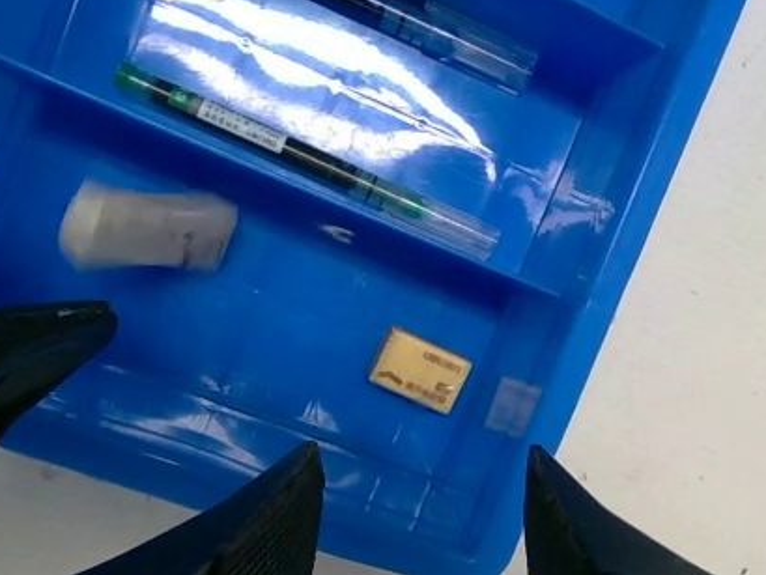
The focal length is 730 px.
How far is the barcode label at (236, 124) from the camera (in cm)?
24.1
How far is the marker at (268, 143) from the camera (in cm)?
25.0
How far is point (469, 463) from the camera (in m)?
0.253
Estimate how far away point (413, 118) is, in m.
0.268
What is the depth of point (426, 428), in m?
0.286
